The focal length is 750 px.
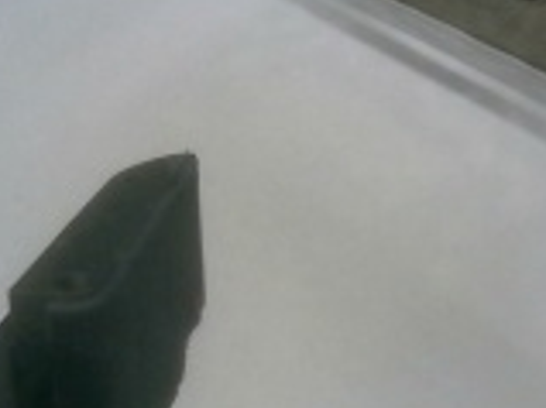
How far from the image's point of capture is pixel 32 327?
2.77 inches

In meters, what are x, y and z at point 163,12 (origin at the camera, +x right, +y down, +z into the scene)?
(-0.046, -0.083, 0.321)

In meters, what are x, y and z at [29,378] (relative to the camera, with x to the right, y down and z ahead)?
(-0.022, 0.016, 0.071)

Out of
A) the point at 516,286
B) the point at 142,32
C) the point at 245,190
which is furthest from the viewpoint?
the point at 142,32

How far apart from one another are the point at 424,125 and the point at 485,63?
0.04 m

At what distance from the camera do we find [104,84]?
301 mm

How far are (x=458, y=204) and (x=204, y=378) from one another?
9.1cm

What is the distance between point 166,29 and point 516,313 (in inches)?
7.44

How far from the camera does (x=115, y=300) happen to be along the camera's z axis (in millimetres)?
70

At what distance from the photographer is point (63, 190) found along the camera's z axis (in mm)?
270

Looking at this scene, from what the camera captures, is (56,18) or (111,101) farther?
(56,18)

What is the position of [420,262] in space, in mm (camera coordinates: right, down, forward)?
(44, 17, 218)

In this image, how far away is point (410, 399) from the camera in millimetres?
195

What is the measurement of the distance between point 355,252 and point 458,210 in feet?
0.11

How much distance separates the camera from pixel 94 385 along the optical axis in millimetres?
70

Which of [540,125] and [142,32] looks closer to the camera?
[540,125]

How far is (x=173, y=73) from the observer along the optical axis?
0.30 m

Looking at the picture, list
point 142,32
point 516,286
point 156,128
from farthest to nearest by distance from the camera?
1. point 142,32
2. point 156,128
3. point 516,286

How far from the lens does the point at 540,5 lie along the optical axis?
0.23m

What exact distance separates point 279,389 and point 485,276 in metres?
0.07

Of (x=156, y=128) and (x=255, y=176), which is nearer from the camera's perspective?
(x=255, y=176)

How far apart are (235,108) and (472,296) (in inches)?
4.52

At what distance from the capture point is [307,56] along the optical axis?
11.16 inches
